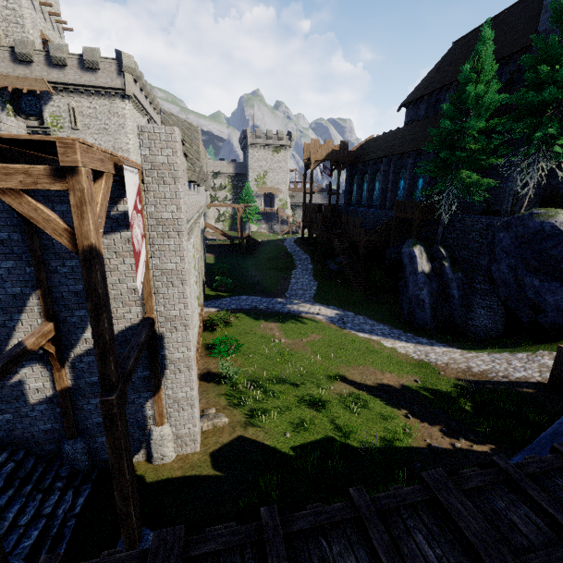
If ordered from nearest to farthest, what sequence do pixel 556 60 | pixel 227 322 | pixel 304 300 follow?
pixel 556 60 → pixel 227 322 → pixel 304 300

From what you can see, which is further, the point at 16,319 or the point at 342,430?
the point at 342,430

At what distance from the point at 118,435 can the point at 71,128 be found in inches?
1543

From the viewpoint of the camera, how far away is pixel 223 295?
28.6m

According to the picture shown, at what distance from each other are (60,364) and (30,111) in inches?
1485

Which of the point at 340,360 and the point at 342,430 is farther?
the point at 340,360

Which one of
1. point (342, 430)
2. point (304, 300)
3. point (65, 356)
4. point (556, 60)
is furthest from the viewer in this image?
point (304, 300)

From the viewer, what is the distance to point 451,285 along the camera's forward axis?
21070 mm

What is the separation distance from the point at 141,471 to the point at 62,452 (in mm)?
2529

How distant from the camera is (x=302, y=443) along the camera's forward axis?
11.4 m

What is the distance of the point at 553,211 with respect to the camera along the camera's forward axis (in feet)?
50.8

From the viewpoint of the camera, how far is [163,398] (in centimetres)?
1005

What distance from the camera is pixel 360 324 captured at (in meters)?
22.4

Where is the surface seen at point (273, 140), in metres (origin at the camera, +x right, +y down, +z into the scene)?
(-1.86, -32.28, 67.19)

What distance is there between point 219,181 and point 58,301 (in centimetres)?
6704

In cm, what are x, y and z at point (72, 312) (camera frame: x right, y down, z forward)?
(-606, 88, 871)

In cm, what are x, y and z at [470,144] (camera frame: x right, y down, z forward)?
(1205, -874, 1858)

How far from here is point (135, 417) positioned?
10046mm

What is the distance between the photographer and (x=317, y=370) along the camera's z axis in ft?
54.1

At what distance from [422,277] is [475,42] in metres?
23.9

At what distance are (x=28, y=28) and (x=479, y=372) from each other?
181 feet

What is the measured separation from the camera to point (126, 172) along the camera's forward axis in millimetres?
6068
